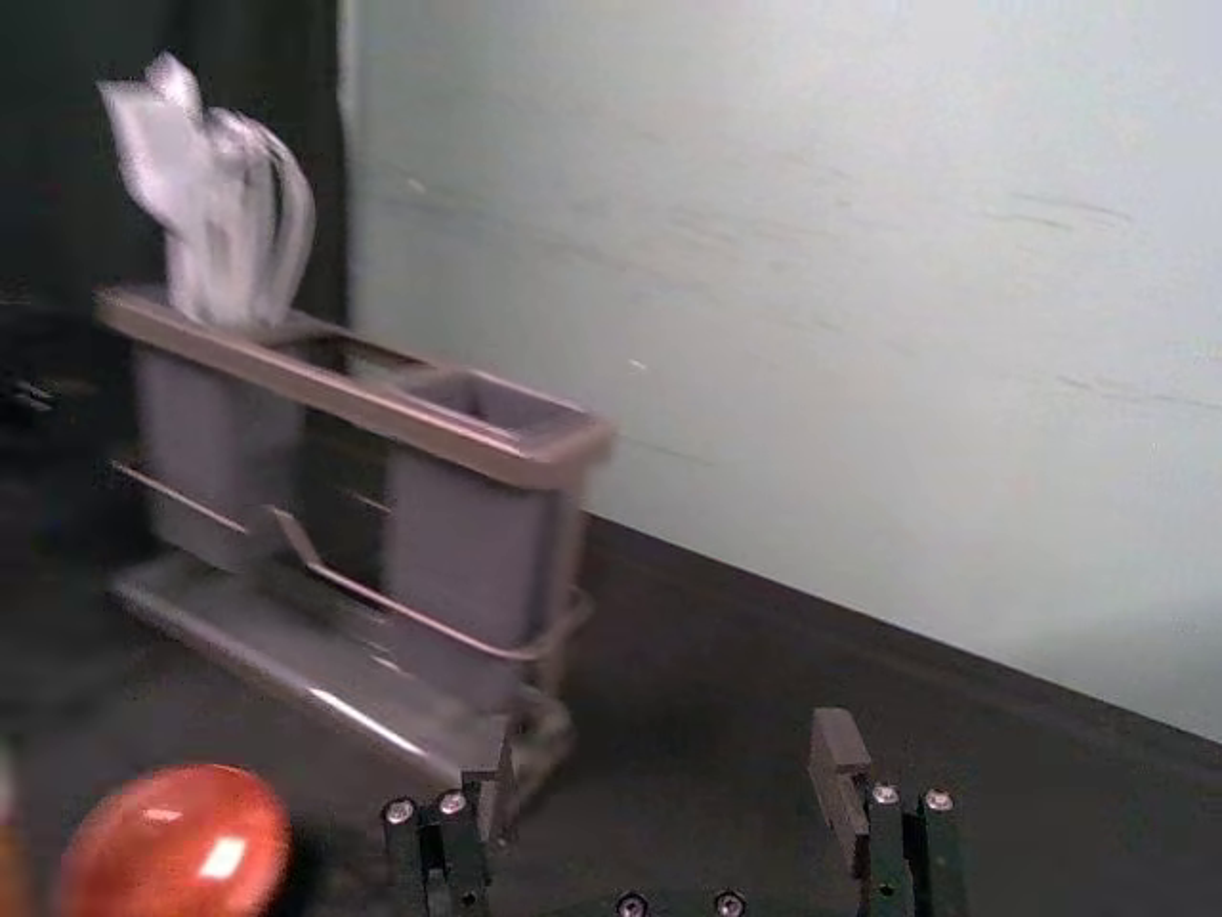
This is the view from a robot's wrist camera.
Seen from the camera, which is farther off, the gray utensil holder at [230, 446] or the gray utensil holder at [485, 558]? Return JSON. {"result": "gray utensil holder at [230, 446]"}
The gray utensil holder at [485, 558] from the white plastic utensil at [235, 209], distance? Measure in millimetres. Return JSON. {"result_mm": 192}
